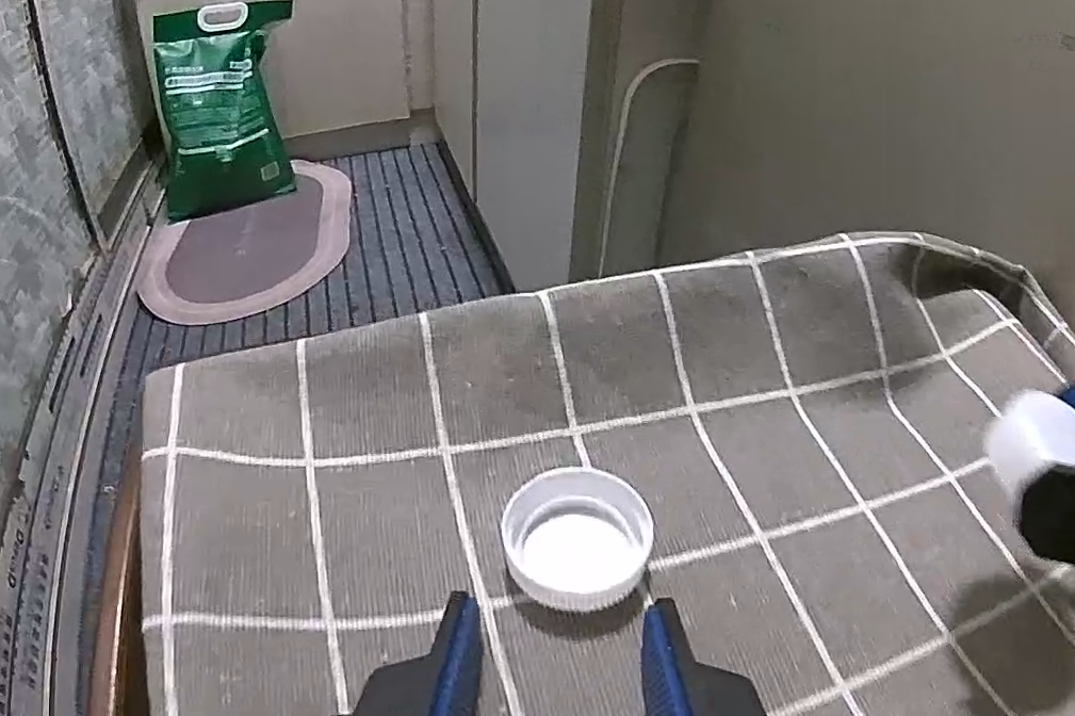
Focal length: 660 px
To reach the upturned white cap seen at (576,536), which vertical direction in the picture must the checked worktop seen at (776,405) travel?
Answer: down
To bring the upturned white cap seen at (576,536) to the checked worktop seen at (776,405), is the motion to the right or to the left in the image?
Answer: right
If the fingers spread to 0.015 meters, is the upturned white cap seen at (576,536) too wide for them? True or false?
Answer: True
